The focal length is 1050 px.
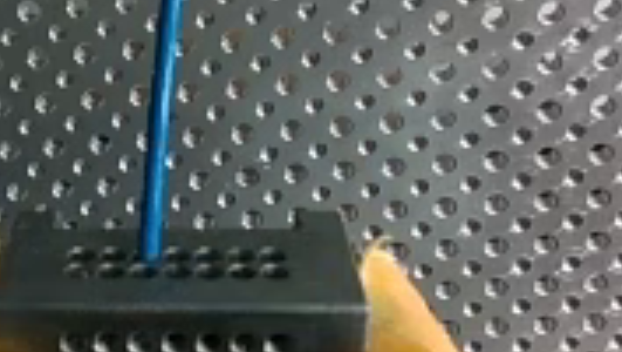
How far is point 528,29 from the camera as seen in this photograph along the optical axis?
16.53 inches

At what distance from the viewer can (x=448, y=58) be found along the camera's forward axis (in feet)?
1.39

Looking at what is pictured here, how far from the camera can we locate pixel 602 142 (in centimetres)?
44.2

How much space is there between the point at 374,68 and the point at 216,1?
0.223 ft

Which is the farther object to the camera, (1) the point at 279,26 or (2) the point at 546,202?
(2) the point at 546,202

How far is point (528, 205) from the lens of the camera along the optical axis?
45.3 cm

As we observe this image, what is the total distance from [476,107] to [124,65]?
141 millimetres

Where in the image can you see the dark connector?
(177, 283)

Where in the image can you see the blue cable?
(173, 8)

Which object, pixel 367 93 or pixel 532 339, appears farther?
pixel 532 339

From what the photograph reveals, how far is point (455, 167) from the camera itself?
44.6 cm

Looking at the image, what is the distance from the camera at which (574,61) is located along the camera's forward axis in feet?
1.40

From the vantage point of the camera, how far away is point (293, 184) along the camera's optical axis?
0.45m

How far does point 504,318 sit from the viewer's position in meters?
0.48

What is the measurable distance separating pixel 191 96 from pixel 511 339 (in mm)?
177

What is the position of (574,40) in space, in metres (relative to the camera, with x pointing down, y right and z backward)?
(-0.052, 0.100, -0.423)

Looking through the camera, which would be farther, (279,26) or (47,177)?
(47,177)

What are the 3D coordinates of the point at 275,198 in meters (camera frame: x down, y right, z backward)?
(0.010, -0.015, -0.454)

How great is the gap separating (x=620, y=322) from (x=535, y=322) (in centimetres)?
3.4
